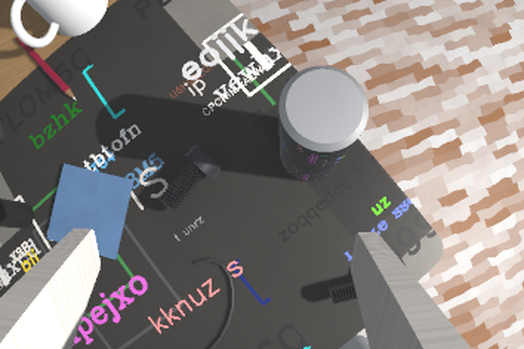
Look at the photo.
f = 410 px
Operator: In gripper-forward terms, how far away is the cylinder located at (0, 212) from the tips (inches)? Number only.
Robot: 6.7
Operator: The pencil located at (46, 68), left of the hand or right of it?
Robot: left
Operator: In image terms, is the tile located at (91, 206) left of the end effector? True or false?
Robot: true
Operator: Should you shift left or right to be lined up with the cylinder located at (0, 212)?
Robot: left
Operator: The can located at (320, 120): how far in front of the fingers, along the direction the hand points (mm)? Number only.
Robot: 116
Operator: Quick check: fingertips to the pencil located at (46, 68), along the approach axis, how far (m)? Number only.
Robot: 0.294
